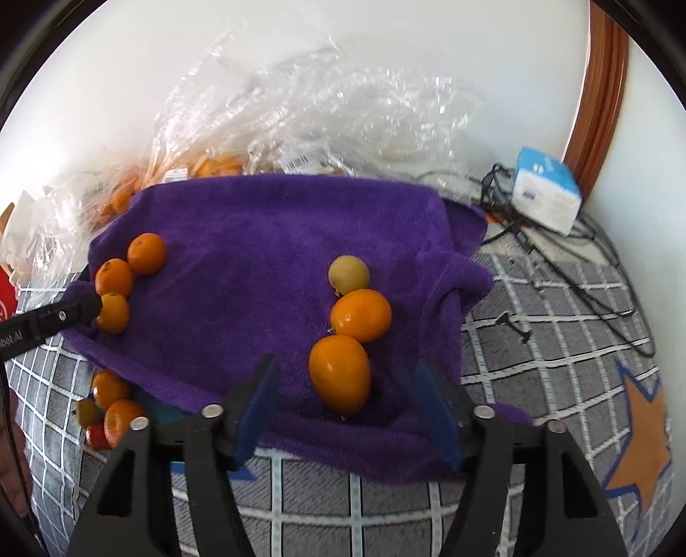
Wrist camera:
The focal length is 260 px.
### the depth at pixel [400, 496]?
Roughly 107 millimeters from the viewpoint.

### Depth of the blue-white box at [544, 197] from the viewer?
Maybe 230 millimeters.

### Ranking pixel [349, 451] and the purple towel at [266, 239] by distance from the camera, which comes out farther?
The purple towel at [266, 239] is further away.

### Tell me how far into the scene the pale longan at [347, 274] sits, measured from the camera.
About 168 millimeters.

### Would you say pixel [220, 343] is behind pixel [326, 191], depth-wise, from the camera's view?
Nope.

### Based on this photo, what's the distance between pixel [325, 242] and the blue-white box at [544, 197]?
roughly 256 millimeters

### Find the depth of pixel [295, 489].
It's 110 millimeters away.

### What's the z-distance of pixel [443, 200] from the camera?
It's about 217 millimeters away.

